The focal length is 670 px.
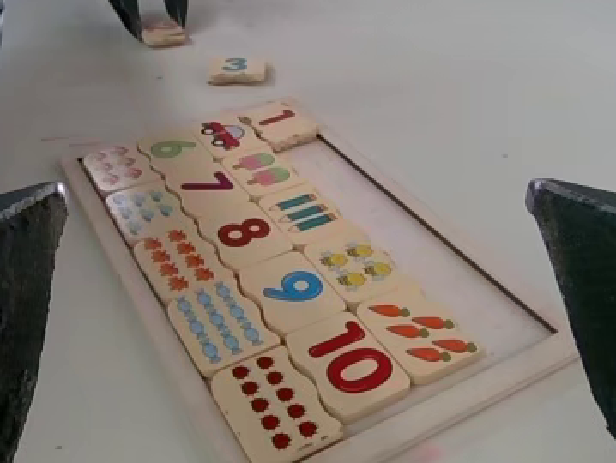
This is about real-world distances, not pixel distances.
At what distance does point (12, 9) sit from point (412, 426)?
44.8cm

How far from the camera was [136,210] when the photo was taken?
27.5 cm

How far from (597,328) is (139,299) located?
0.580 feet

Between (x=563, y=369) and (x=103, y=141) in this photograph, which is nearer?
(x=563, y=369)

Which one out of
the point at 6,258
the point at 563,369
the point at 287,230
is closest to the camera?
the point at 6,258

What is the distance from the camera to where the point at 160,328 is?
0.746 ft

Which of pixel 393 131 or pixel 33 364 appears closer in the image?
pixel 33 364

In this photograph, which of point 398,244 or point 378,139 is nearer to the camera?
point 398,244

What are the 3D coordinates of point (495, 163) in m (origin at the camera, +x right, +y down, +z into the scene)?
(0.085, -0.031, 0.318)

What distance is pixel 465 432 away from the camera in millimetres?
206

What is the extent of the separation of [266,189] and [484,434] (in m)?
0.132

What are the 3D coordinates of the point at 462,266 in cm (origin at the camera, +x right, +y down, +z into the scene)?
(5.6, 1.3, 26.0)

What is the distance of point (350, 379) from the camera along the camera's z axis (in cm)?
21.2

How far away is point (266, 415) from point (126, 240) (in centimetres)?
9.9

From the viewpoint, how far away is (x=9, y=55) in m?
0.420

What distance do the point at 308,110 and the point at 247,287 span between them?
14.4 centimetres

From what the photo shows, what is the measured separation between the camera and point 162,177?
29.4 cm

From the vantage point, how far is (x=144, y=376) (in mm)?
214

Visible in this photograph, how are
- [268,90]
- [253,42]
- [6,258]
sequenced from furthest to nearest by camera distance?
[253,42]
[268,90]
[6,258]

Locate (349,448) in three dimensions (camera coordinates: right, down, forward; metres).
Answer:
(0.011, 0.061, 0.197)

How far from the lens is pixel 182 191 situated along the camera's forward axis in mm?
285

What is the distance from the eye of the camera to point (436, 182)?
0.999 ft
